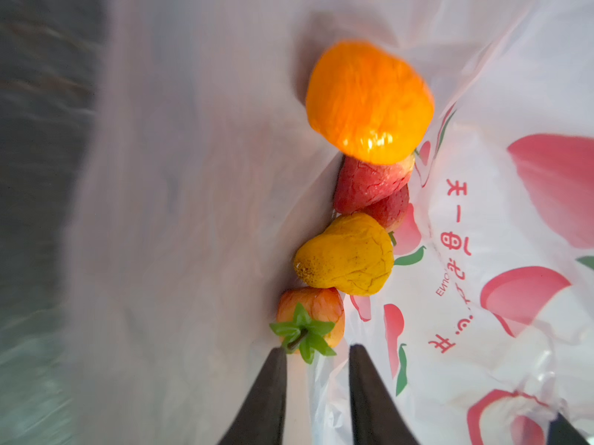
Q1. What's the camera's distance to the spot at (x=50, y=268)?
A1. About 8 cm.

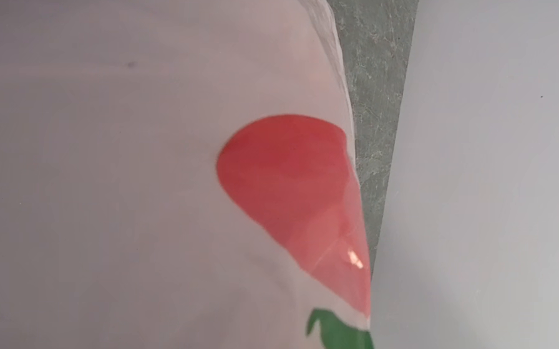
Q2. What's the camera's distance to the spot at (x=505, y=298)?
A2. About 51 cm.

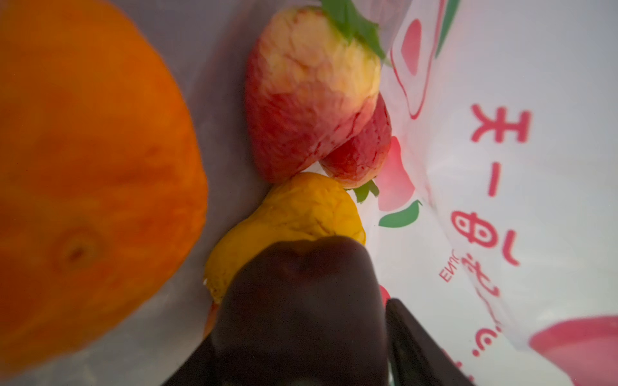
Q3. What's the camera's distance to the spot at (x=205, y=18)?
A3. About 6 cm.

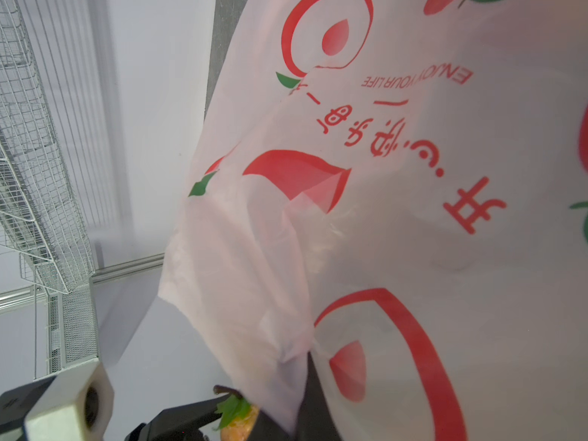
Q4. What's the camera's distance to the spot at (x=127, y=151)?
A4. About 58 cm.

